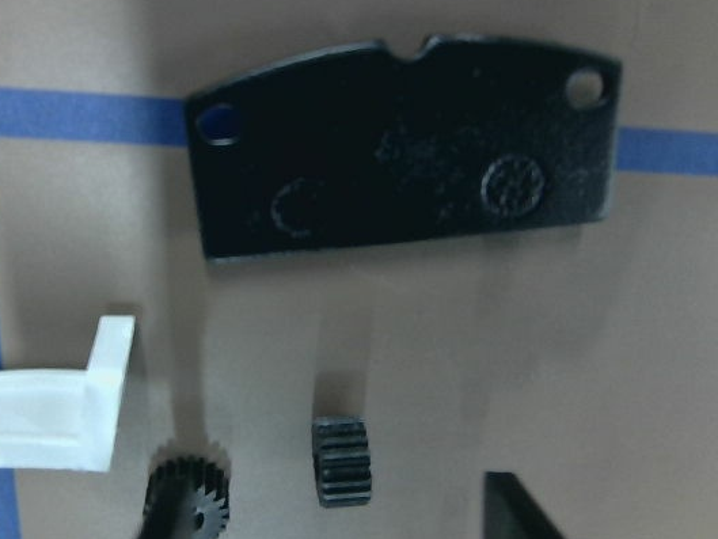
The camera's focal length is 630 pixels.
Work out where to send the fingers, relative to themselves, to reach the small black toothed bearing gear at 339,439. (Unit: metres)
0.00 meters right, 0.02 meters up and 0.01 meters back
